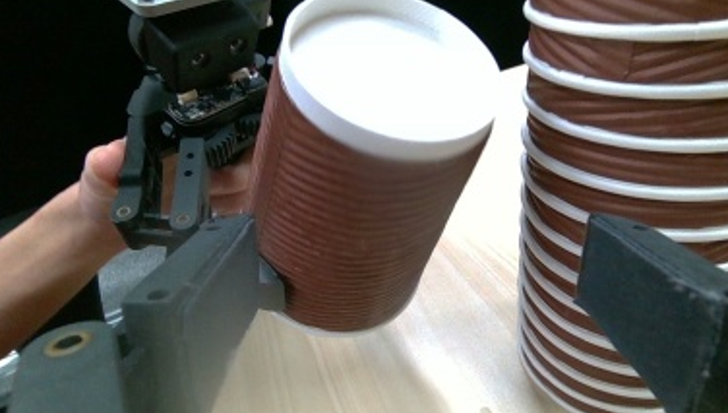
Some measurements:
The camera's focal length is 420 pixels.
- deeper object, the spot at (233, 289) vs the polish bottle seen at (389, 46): No polish bottle in this image
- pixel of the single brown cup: (368, 189)
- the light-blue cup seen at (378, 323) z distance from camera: Not in this picture
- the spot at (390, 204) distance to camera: 11.7 centimeters
